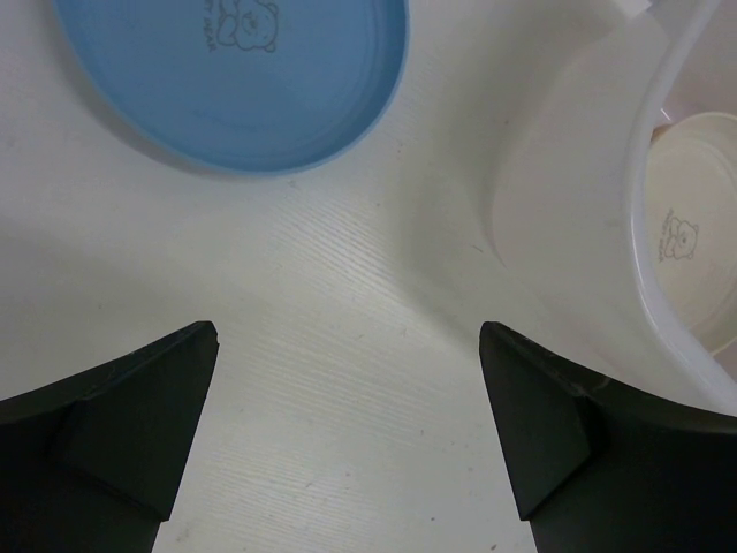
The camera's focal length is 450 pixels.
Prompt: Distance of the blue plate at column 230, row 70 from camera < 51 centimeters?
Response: yes

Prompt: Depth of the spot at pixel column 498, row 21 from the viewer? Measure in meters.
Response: 0.338 meters

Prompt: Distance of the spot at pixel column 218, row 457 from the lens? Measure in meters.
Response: 0.290 meters

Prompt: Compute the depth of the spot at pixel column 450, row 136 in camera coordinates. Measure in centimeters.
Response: 33.1 centimeters

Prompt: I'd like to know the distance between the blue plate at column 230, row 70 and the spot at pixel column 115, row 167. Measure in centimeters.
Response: 8.9 centimeters

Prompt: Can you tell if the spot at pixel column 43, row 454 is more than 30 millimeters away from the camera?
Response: yes

